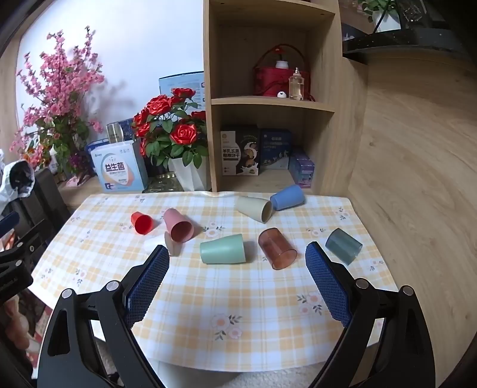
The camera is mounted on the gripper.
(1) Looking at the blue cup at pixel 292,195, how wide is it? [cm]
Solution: roughly 6.6 centimeters
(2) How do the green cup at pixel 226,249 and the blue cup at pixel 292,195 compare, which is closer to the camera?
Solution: Looks like the green cup.
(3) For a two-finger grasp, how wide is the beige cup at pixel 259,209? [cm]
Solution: 6.3 centimeters
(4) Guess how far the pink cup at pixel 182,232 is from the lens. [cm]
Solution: It's about 51.5 centimeters away.
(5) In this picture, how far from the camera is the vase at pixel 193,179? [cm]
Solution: It's about 67.2 centimeters away.
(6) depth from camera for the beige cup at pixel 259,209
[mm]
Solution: That's 534 millimeters.
